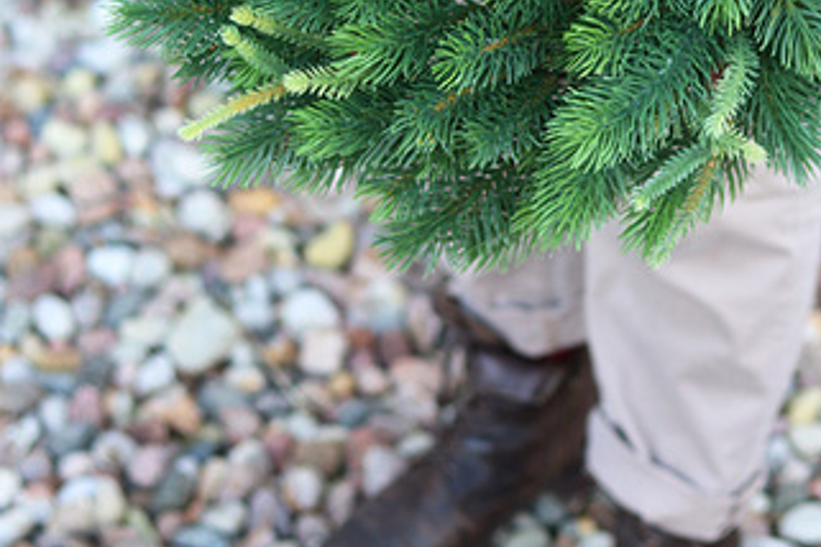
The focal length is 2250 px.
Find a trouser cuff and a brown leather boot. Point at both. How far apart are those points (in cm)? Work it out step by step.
Trouser cuff: at (661, 486), depth ≈ 168.0 cm
Brown leather boot: at (464, 474), depth ≈ 183.7 cm
Difference in the image plane ≈ 15.2 cm
Depth difference = 183.7 - 168.0 = 15.7 cm
Total distance = √(difference in the image plane² + depth difference²) = √(15.2² + 15.7²) = 21.9 cm
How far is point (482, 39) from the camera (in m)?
1.275
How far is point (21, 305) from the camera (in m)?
2.038
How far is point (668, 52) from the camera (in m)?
1.281
